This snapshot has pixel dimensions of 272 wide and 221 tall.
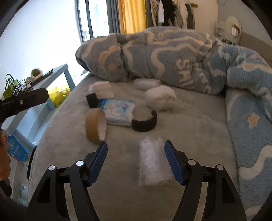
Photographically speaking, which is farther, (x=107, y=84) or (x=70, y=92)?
(x=70, y=92)

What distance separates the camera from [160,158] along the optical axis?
0.378 ft

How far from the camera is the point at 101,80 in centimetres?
32.5

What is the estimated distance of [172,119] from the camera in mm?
192

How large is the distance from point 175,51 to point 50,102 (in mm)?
1328

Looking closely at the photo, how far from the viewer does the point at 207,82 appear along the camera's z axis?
250mm

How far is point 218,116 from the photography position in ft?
0.627

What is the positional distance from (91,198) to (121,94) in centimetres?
22.8

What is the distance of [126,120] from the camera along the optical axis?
0.177 metres

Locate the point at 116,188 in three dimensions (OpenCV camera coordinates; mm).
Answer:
(-23, 88, 102)

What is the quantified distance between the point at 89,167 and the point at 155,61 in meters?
0.268

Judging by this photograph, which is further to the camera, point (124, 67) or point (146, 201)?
point (124, 67)

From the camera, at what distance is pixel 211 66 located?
229 millimetres

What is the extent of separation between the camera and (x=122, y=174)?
11.6 centimetres

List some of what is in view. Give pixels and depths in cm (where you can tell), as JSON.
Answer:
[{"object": "blue-and-white tissue pack", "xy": [119, 110], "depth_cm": 18.8}, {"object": "brown cardboard ring", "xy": [95, 125]}, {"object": "black band", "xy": [146, 123]}, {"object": "clear wrapper", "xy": [153, 162]}]

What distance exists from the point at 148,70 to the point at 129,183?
259mm

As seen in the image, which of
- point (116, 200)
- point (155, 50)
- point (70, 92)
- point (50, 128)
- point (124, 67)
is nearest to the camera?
point (116, 200)

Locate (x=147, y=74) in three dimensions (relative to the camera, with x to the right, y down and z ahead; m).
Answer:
(0.031, -0.112, 0.273)
